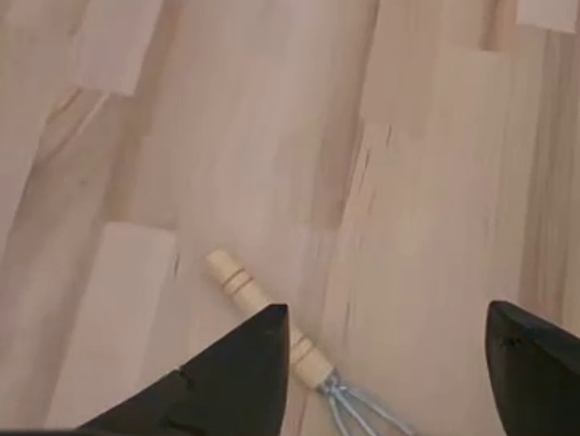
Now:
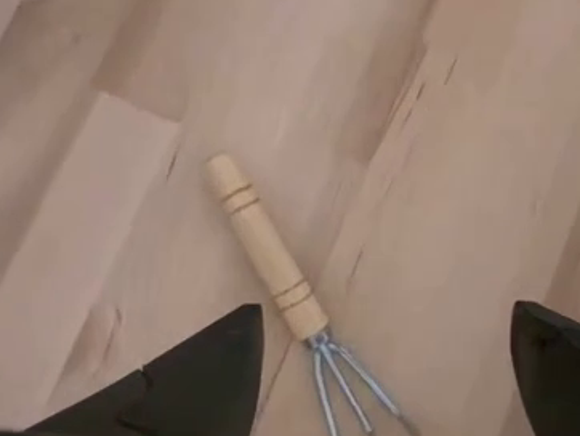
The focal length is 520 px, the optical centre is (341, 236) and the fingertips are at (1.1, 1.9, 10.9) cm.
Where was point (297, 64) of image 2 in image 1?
[261, 162]
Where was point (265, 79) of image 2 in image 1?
[238, 179]
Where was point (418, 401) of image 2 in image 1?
[427, 419]
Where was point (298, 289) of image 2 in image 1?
[301, 344]
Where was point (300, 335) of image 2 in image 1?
[312, 384]
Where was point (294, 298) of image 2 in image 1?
[300, 353]
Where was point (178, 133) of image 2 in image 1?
[176, 240]
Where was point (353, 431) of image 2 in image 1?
out of view
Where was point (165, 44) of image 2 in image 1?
[152, 170]
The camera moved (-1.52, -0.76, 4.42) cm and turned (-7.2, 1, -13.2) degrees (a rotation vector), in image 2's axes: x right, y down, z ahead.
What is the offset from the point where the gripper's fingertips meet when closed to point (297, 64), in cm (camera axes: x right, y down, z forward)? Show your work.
In image 1: (261, 162)
Lens distortion: small
Corrected for the turn = (261, 162) rotated by (7.2, -1, 13.2) degrees = (277, 76)
Shift in x = 277 − 297 = -20 px
Pixels from centre = 277 − 341 = -64 px
Depth = (focal length × move right − pixels from centre × move ahead) / shift = (520 × (-1.52) − (-64) × 4.42) / (-20) = (-790.4 − (-282.88)) / (-20) = -507.52 / (-20) = 25.4 cm
Right of the camera = (x − centre x) × depth / focal length = (297 − 341) × 25.4 / 520 = -2.1 cm
Down from the camera = (y − centre y) × depth / focal length = (64 − 236) × 25.4 / 520 = -8.4 cm
Offset = (right, down, depth) − fingertips = (-2.1, -8.4, 25.4) − (1.1, 1.9, 10.9) = (-3.2, -10.3, 14.5) cm
Between the fingers? no
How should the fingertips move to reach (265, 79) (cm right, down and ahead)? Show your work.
In image 1: (238, 179)
Lens distortion: small
Corrected for the turn = (238, 179) rotated by (7.2, -1, 13.2) degrees = (250, 88)
Shift in x = 250 − 265 = -15 px
Pixels from centre = 250 − 341 = -91 px
Depth = (focal length × move right − pixels from centre × move ahead) / shift = (520 × (-1.52) − (-91) × 4.42) / (-15) = (-790.4 − (-402.22)) / (-15) = -388.18 / (-15) = 25.9 cm
Right of the camera = (x − centre x) × depth / focal length = (265 − 341) × 25.9 / 520 = -3.8 cm
Down from the camera = (y − centre y) × depth / focal length = (79 − 236) × 25.9 / 520 = -7.8 cm
Offset = (right, down, depth) − fingertips = (-3.8, -7.8, 25.9) − (1.1, 1.9, 10.9) = (-4.9, -9.7, 15.0) cm
Between the fingers? no
